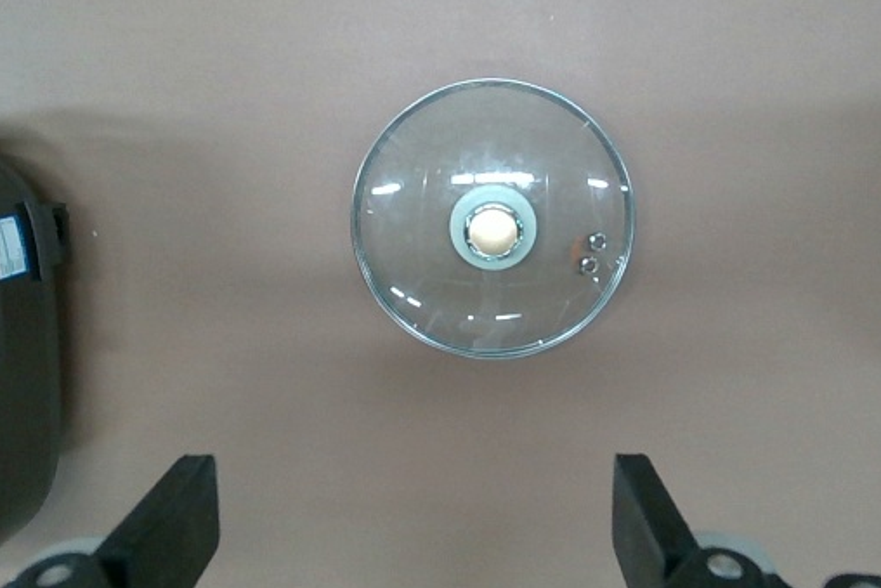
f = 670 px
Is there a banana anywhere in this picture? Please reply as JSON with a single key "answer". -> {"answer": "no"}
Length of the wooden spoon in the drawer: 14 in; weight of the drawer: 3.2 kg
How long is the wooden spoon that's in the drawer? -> 14 in
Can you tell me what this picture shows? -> A round clear glass lid with a pale knob rests on a plain beige-grey surface, with a dark object at the left edge and two black gripper fingers at the bottom.
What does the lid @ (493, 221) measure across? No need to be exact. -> Width-wise, the lid @ (493, 221) comes in at 24 centimeters.
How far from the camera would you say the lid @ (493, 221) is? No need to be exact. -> From where the picture was taken, the lid @ (493, 221) is about 51 centimeters away.
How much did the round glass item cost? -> The photo can't tell me what it cost.
